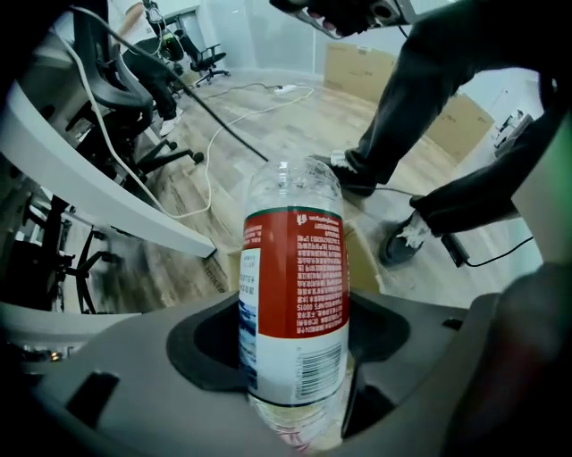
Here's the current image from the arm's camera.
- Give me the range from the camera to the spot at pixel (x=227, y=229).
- The spot at pixel (x=227, y=229) lies at roughly 44.8 cm from the camera.
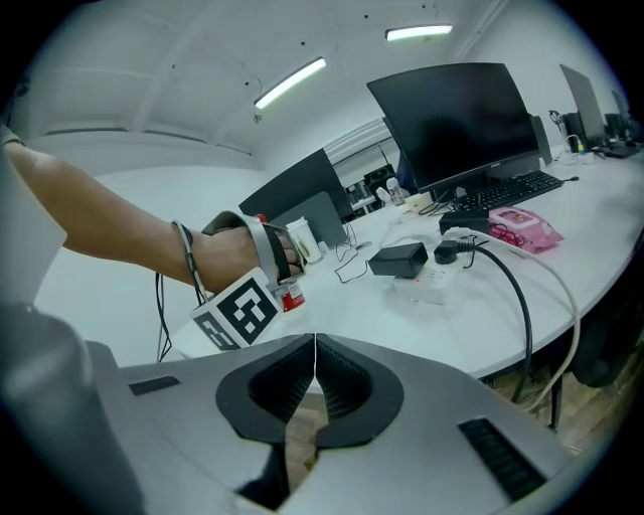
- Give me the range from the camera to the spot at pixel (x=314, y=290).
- The spot at pixel (x=314, y=290) lies at roughly 40.6 cm from the camera.
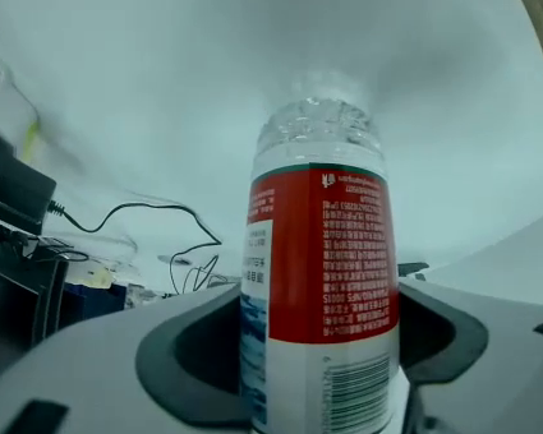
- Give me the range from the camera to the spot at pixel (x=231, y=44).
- The spot at pixel (x=231, y=44) lies at roughly 7.9 cm from the camera.
